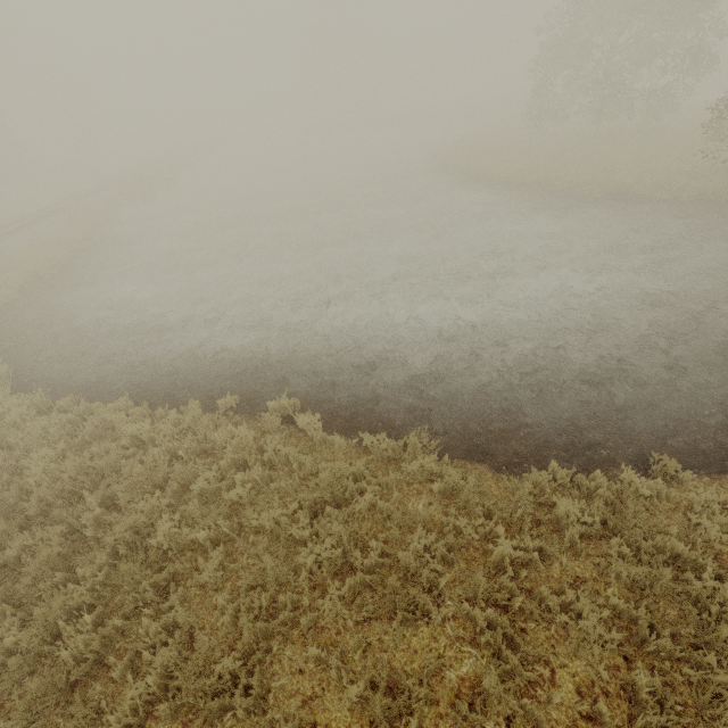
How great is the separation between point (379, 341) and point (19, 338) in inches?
450

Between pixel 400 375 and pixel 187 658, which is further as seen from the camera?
pixel 400 375

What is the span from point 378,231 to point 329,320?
293 inches

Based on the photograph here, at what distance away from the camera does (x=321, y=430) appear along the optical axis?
20.8 ft

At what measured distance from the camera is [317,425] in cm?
631

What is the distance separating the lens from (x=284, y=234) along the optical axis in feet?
55.8

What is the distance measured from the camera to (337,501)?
5.53 m

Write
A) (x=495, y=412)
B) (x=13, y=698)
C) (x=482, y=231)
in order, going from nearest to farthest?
(x=13, y=698) → (x=495, y=412) → (x=482, y=231)

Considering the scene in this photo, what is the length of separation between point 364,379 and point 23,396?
295 inches

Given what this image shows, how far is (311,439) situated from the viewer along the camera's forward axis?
21.8 feet

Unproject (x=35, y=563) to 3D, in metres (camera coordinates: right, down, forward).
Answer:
(-4.25, 2.58, 4.71)

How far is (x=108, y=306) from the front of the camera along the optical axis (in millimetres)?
12695

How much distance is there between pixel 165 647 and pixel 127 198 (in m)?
29.9

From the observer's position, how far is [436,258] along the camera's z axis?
12812 millimetres

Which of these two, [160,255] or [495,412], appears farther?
[160,255]

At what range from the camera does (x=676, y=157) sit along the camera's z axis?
57.9 feet

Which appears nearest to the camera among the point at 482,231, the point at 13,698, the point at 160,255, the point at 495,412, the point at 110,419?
the point at 13,698

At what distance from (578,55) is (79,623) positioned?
3146cm

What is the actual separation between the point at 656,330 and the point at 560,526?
5868mm

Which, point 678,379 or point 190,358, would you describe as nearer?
point 678,379

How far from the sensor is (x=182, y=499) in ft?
19.0

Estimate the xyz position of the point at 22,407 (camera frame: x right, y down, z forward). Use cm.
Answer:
(-724, 93, 771)

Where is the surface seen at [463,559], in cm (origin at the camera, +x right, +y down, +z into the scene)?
(129, 253, 472)
